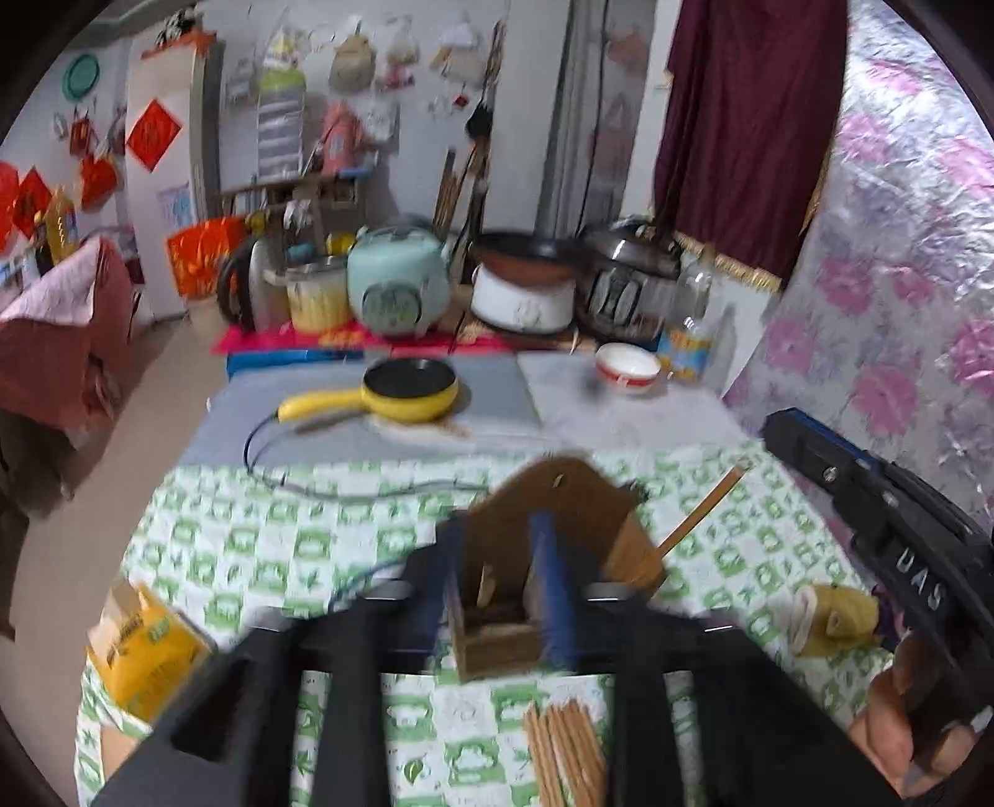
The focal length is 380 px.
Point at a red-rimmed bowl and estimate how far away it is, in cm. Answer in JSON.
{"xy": [628, 367], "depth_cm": 65.6}
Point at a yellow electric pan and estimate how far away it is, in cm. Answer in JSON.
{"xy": [410, 392], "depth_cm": 55.7}
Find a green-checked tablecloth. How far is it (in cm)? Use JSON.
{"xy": [261, 547], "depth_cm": 34.7}
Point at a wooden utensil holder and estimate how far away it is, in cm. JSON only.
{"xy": [497, 640], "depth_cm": 22.0}
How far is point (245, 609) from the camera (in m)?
0.282
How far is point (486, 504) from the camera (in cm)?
22.2
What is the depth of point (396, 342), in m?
0.769
